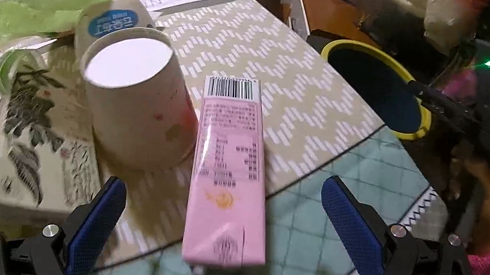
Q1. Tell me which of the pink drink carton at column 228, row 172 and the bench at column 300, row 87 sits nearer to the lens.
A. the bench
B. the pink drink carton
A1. B. the pink drink carton

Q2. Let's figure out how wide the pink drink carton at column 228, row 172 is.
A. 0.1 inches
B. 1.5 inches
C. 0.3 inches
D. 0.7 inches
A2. B. 1.5 inches

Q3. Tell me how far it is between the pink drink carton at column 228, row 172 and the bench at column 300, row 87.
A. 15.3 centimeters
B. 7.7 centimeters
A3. A. 15.3 centimeters

